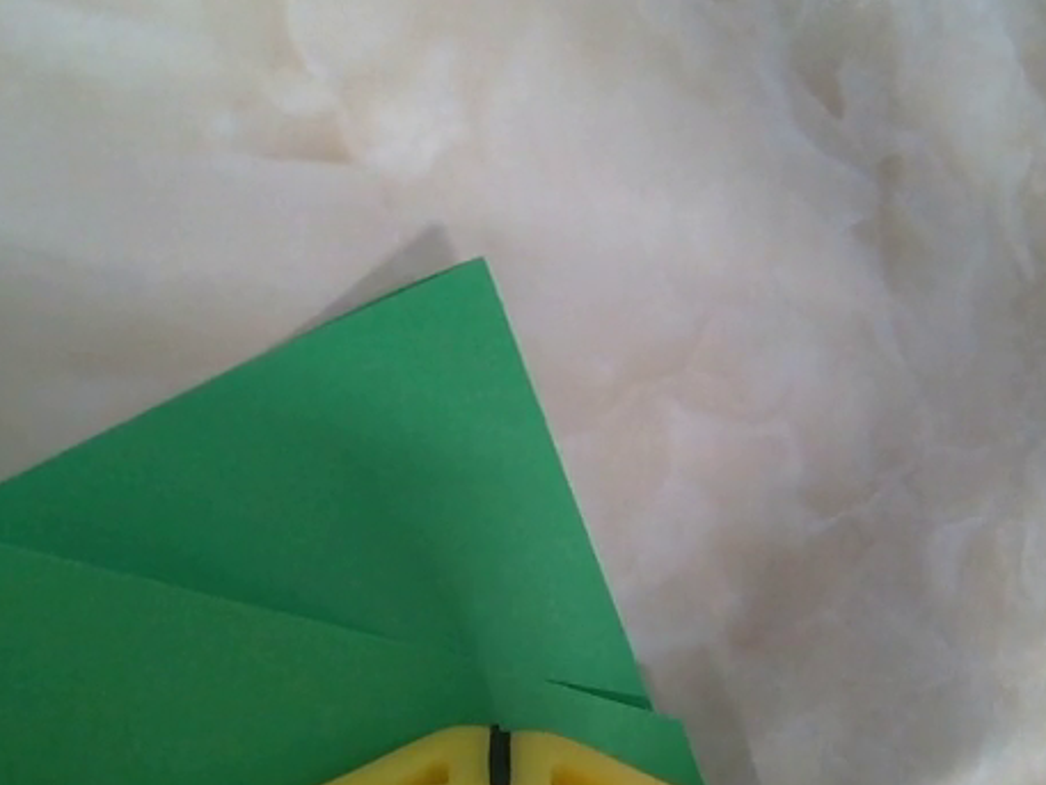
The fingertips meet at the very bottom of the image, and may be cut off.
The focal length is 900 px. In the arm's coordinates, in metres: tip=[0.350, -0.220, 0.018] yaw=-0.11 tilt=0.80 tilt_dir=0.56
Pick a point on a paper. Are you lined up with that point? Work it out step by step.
Paper: at (234, 582)
Spot straight below the gripper: (474, 768)
Offset right in the picture ≈ -0.029 m
Offset up in the picture ≈ 0.022 m
Picture right, in the arm's axes = (cos(yaw), sin(yaw)) = (cos(-0.11), sin(-0.11)) = (0.994, -0.110)
Picture up, in the arm's axes = (-sin(yaw), cos(yaw)) = (0.110, 0.994)
Move = offset right * picture right + offset up * picture up = -0.029 * (0.994, -0.110) + 0.022 * (0.110, 0.994) = (-0.026, 0.025) m
Goal = tip + move = (0.350, -0.220) + (-0.026, 0.025) = (0.324, -0.195) m
Distance to move = sqrt((-0.026)^2 + 0.025^2) = 0.036 m
Lined up (within 0.02 m)? 0.036 >= 0.02, so no
